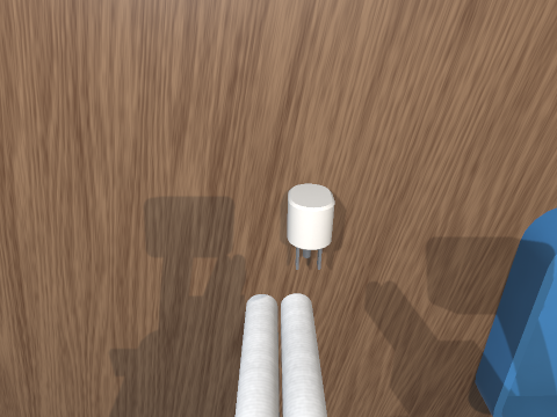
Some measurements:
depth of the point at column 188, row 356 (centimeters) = 29.1
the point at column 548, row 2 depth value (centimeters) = 18.6
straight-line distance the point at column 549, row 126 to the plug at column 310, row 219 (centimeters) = 14.2
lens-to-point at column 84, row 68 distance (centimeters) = 19.8
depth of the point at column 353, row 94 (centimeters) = 20.5
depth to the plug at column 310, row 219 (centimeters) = 20.0
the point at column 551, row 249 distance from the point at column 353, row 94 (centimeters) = 14.3
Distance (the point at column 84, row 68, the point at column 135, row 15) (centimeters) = 3.9
